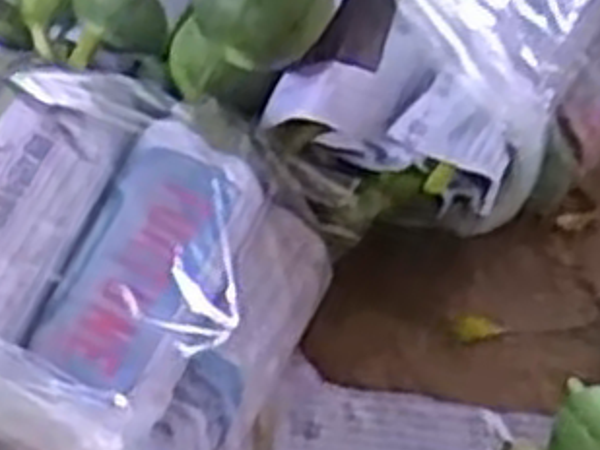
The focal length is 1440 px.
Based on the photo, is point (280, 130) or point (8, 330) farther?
point (280, 130)

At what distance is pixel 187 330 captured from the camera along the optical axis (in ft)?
1.773

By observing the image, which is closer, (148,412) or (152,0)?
(148,412)

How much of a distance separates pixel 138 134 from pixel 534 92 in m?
0.172

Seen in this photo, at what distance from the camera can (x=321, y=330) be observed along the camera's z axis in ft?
2.101

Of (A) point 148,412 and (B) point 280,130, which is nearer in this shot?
(A) point 148,412

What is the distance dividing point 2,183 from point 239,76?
136 millimetres

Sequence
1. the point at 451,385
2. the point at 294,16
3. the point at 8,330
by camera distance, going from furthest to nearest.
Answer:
the point at 451,385 > the point at 294,16 > the point at 8,330

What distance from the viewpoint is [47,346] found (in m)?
0.520

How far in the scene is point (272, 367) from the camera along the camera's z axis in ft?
2.020

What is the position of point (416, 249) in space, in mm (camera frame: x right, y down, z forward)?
(54, 11, 683)

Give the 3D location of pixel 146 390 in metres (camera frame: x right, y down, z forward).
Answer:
(-0.056, 0.060, 0.524)

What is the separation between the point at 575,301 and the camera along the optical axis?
67.6cm

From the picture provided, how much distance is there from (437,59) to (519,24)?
39 mm

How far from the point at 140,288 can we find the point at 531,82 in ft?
0.639

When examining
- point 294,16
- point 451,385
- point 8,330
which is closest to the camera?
point 8,330

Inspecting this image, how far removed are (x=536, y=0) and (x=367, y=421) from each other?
0.207m

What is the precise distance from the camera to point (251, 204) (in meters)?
0.596

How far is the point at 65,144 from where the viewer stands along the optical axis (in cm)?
57.0

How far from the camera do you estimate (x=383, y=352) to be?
0.645 meters

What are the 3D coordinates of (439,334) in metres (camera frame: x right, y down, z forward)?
(0.062, 0.049, 0.656)

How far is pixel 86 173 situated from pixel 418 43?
0.157m

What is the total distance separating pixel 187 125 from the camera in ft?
1.936
